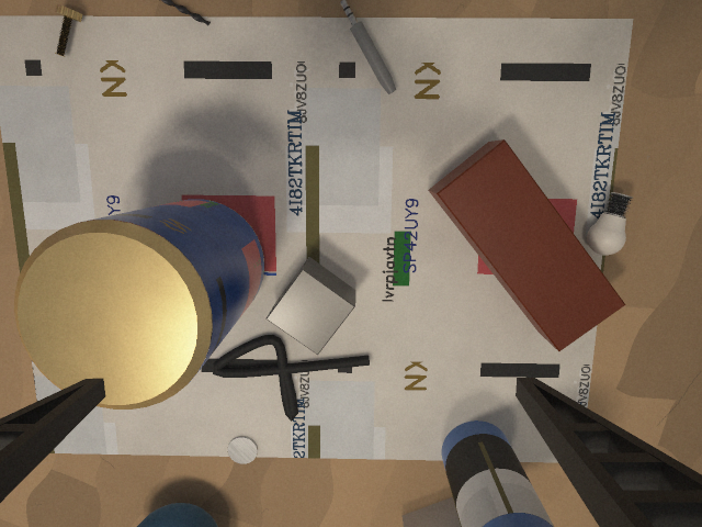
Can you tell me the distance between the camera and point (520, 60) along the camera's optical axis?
0.259 m

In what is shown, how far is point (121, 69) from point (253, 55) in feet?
0.240

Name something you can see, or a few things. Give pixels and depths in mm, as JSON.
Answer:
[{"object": "can", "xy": [137, 298], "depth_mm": 175}, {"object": "coin", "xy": [242, 449], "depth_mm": 307}, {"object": "bulb", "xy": [610, 226], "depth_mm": 260}, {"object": "plug", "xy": [370, 51], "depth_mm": 253}, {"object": "block", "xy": [313, 305], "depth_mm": 253}, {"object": "bolt", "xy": [66, 26], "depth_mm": 253}]

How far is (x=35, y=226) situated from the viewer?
0.282m

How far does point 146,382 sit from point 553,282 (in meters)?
0.197

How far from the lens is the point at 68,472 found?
31.6 cm

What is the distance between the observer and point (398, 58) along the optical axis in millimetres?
260

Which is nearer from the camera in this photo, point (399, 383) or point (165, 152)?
point (165, 152)

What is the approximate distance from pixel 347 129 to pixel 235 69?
0.068 meters

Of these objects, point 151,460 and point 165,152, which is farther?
point 151,460

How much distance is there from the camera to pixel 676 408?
299 millimetres

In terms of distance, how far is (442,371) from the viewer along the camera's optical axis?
11.65 inches

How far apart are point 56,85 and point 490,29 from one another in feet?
0.778

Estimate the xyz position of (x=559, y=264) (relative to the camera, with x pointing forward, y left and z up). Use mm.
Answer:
(249, -107, 0)

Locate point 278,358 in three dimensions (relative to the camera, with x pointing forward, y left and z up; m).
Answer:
(0.290, 0.044, -0.057)

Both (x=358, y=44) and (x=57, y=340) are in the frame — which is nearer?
(x=57, y=340)

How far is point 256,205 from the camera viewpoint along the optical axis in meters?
0.277

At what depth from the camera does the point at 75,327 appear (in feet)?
0.582
